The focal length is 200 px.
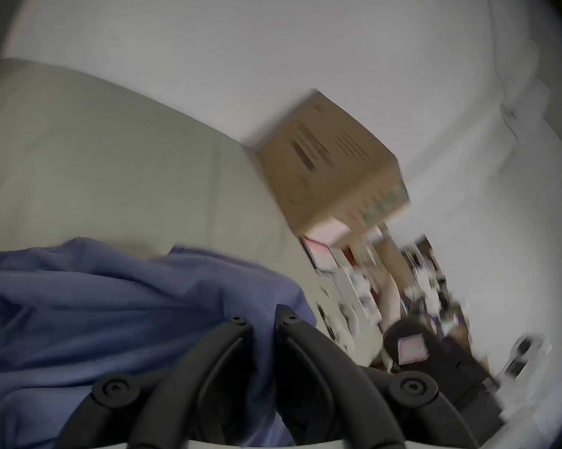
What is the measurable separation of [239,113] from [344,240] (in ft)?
2.775

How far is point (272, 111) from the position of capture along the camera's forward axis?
3.119ft

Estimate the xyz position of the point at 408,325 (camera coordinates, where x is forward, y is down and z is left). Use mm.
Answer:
(113, 70, -90)

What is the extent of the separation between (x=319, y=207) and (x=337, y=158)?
21.2 cm

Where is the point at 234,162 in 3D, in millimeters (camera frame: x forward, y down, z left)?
(826, -265, 196)

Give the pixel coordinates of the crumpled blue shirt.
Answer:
(100, 305)

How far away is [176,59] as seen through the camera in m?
0.558

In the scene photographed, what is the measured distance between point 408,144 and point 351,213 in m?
1.230

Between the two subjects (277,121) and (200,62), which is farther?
(277,121)

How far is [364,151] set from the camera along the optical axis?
2.271 ft

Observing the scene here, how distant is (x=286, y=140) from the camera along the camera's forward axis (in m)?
0.963

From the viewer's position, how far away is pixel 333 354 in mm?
63

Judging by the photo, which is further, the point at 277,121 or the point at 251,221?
the point at 277,121

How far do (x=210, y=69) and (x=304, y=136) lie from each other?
1.731ft

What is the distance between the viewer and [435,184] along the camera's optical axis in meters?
2.036

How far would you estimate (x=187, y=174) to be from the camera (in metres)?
0.539

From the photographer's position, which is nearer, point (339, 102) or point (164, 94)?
point (164, 94)

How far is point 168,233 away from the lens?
0.376m
